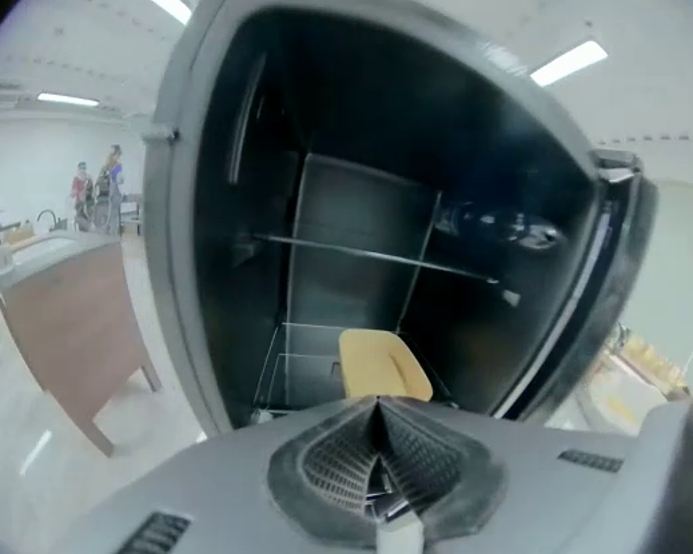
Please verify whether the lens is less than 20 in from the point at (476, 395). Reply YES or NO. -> YES
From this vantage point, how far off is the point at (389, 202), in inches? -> ~15.3 in
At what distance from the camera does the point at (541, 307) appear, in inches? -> ~6.4 in
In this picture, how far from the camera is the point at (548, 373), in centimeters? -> ~14.4 cm
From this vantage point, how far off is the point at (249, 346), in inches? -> ~8.4 in
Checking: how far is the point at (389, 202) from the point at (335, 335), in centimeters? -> ~32.1 cm
